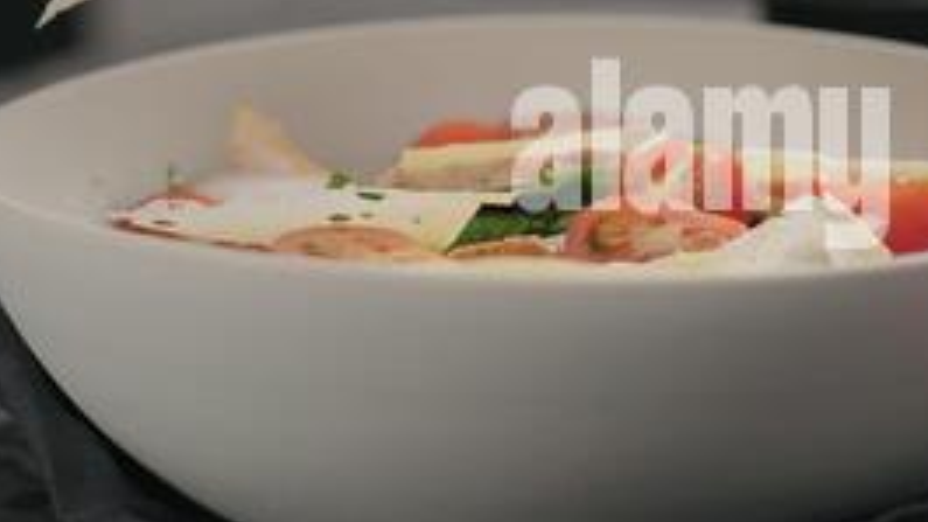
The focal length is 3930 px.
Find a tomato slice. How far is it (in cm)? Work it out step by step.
Pixel: (646, 236)
Edges: (569, 239), (744, 229)
Apparent size = √((744 - 569)² + (239 - 229)²) = 175 px
Real size ≈ 3.5 cm
Distance = focal length · real size / apparent size = 3930 · 3.5 / 175 = 78.6 cm
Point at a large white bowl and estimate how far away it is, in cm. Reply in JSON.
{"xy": [527, 355], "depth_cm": 71.0}
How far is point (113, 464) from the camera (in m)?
0.791
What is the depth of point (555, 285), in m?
0.706
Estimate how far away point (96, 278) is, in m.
0.733
